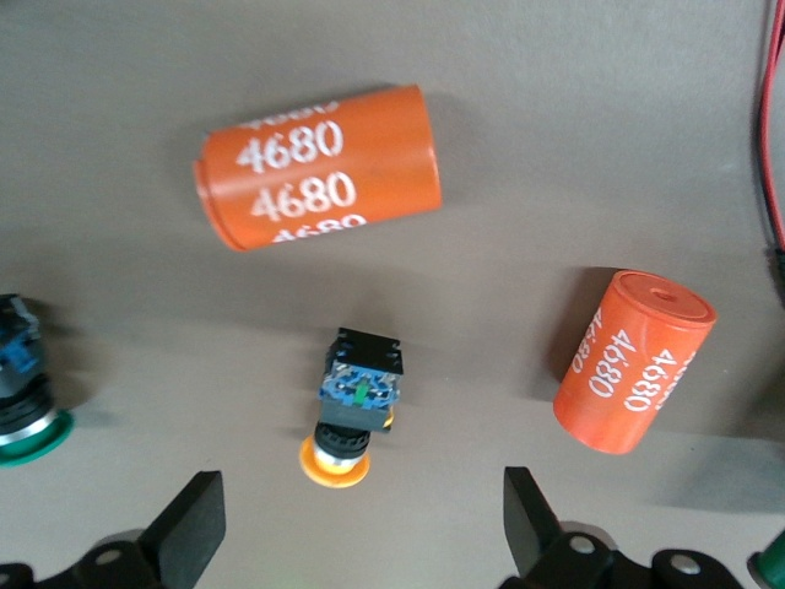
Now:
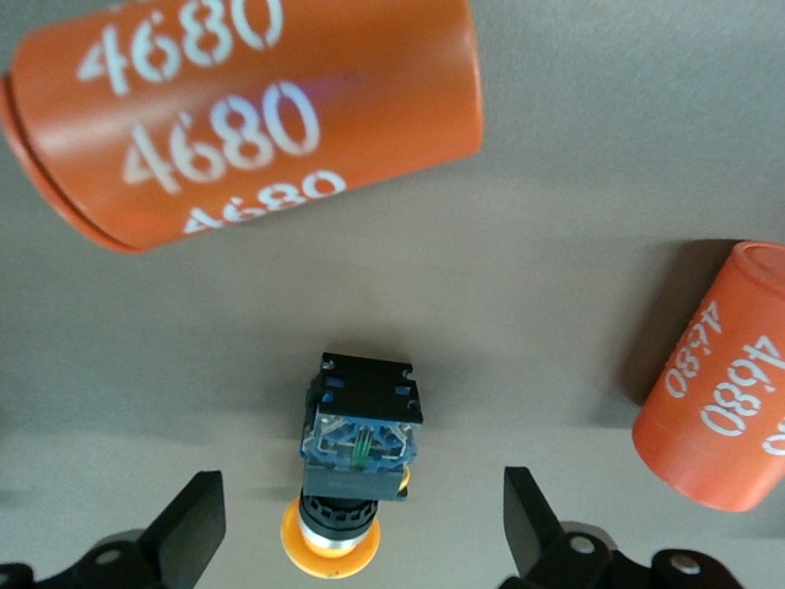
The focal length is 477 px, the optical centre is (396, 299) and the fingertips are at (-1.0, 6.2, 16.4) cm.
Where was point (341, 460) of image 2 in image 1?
[347, 398]
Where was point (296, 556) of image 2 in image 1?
[310, 470]
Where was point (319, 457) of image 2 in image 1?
[333, 394]
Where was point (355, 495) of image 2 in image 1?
[354, 425]
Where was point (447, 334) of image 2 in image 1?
[423, 319]
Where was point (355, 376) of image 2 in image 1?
[360, 342]
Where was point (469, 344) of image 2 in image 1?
[438, 328]
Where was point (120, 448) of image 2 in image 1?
[199, 380]
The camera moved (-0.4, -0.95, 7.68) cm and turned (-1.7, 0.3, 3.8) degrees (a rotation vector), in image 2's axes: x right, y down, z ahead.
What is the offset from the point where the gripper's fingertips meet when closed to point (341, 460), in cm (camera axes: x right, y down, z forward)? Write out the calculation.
Match in image 1: (347, 398)
Lens distortion: small
Corrected for the turn = (347, 398) rotated by (1.7, -0.3, -3.8) degrees = (351, 386)
Parallax in y = 386 - 460 = -74 px
Pixels from centre = 386 - 299 = 87 px
Depth = (focal length · move down - pixels from centre · move ahead) / parallax = (477 · (-0.95) - 87 · 7.68) / (-74) = (-453.15 - 668.16) / (-74) = -1121.31 / (-74) = 15.2 cm
Right of the camera = (x - centre x) · depth / focal length = (341 - 396) · 15.2 / 477 = -1.8 cm
Down from the camera = (y - centre y) · depth / focal length = (460 - 299) · 15.2 / 477 = 5.1 cm
From the fingertips = (right, down, depth) - fingertips = (-1.8, 5.1, 15.2) - (-1.0, 6.2, 16.4) = (-0.8, -1.1, -1.2) cm
Would the fingertips close on that exact spot? maybe
